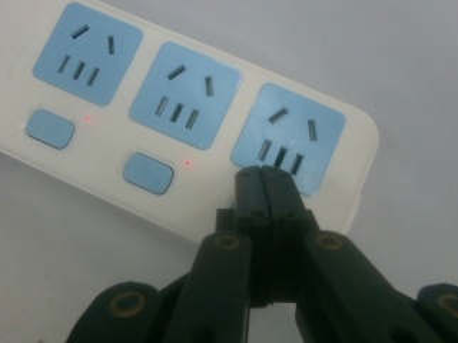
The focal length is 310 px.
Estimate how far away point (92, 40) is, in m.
0.122
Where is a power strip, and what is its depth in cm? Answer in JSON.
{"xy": [98, 96], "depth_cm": 11.9}
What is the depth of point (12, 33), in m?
0.123
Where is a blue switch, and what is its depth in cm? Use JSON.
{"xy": [148, 173], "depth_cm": 11.6}
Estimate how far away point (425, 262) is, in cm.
14.1
